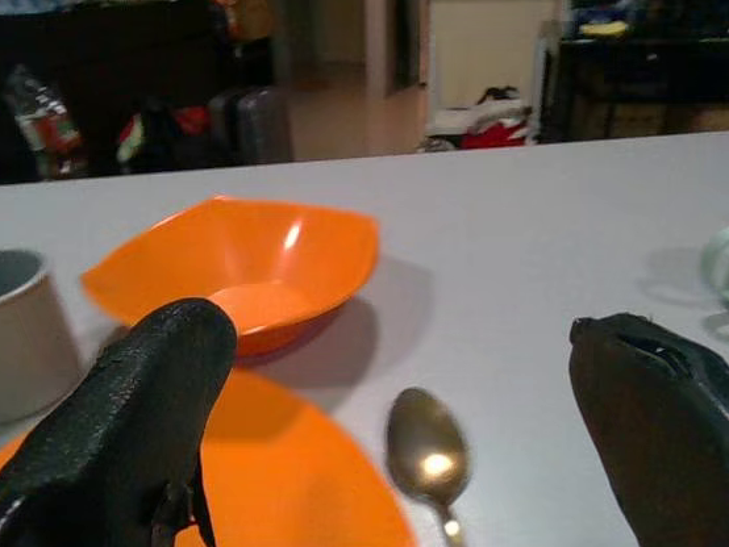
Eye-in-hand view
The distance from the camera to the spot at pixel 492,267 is 43.8cm.
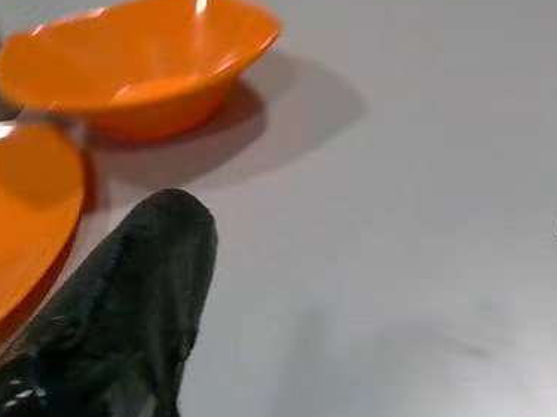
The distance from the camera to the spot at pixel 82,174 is 36.5cm.
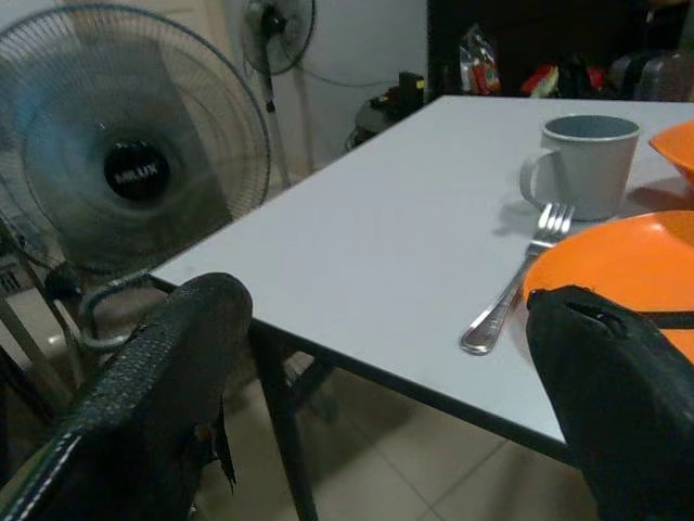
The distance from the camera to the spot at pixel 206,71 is 70.6cm.
